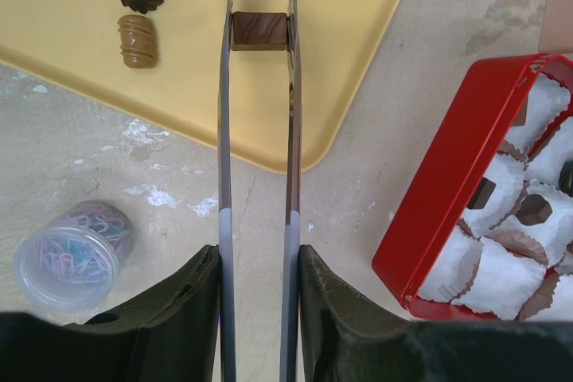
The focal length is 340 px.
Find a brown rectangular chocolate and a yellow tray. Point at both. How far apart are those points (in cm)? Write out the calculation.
Brown rectangular chocolate: at (260, 30), depth ≈ 19.8 cm
Yellow tray: at (56, 48), depth ≈ 21.9 cm
Difference in the image plane ≈ 13.3 cm
Depth difference = 21.9 − 19.8 = 2.1 cm
Straight-line distance = √(difference in the image plane² + depth difference²) = √(13.3² + 2.1²) = 13.5 cm
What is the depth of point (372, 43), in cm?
24.0
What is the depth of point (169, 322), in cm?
7.0
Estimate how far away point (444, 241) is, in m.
0.235
